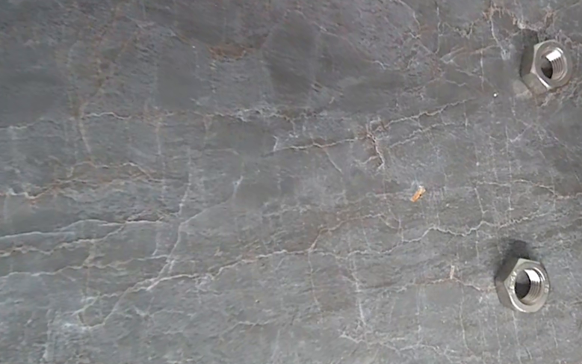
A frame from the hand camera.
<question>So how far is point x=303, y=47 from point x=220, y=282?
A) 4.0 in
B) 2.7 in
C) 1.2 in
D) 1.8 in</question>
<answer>A)</answer>
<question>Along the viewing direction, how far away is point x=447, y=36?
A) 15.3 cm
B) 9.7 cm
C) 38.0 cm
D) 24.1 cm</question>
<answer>D)</answer>
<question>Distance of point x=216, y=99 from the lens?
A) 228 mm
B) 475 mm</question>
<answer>A)</answer>
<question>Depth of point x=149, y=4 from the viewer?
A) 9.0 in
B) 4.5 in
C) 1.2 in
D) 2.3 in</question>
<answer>A)</answer>
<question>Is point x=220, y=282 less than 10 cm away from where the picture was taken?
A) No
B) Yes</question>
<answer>A)</answer>
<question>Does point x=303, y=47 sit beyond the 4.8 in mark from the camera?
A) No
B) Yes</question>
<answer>B)</answer>
